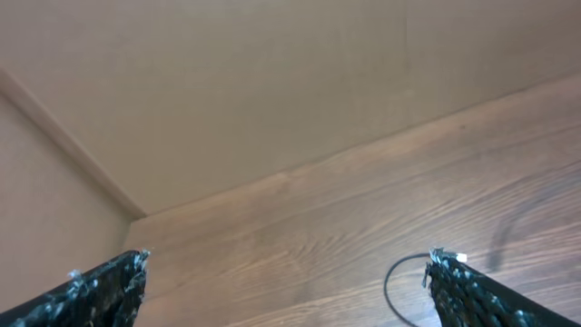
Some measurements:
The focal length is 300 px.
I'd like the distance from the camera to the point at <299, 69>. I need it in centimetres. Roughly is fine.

66

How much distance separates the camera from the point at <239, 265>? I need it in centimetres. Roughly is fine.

67

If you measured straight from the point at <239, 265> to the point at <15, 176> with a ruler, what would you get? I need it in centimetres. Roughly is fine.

51

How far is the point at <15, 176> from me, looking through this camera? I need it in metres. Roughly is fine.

0.62

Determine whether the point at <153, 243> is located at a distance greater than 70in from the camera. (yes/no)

no

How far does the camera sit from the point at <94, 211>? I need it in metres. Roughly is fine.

0.80

